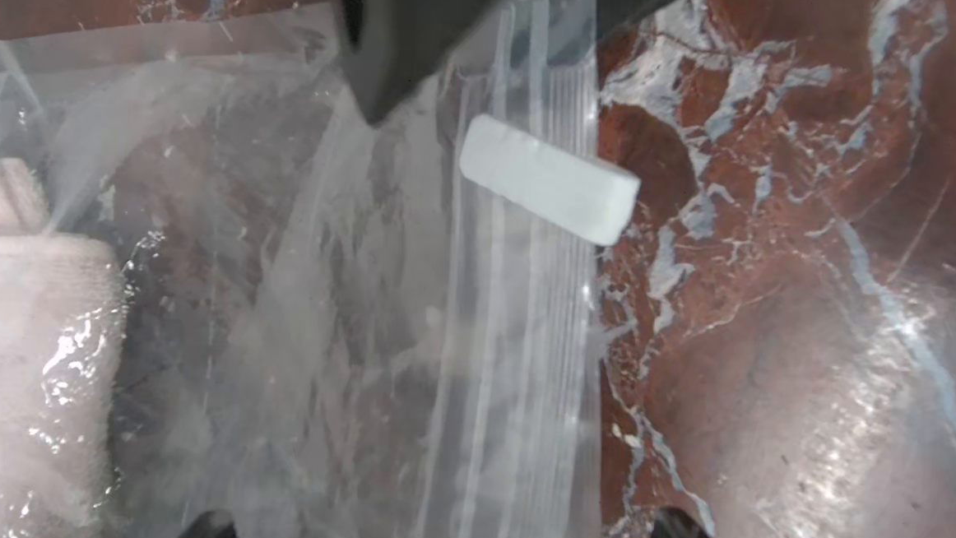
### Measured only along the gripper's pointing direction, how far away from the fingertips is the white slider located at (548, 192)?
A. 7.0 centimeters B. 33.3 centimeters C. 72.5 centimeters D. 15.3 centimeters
A.

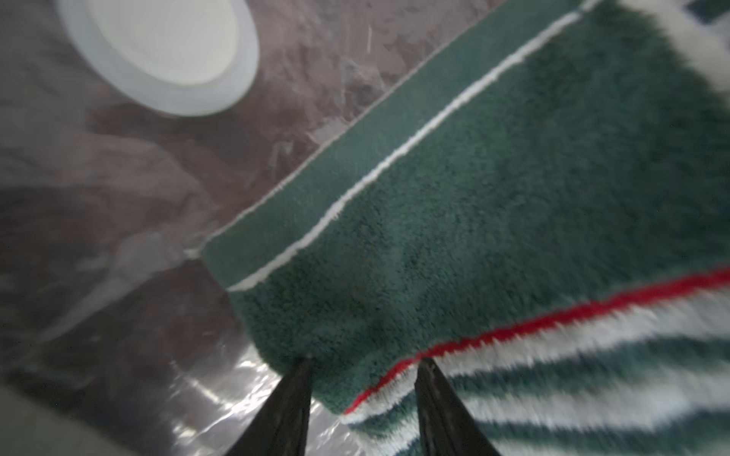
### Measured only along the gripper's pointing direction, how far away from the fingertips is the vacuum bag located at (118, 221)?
2.1 centimeters.

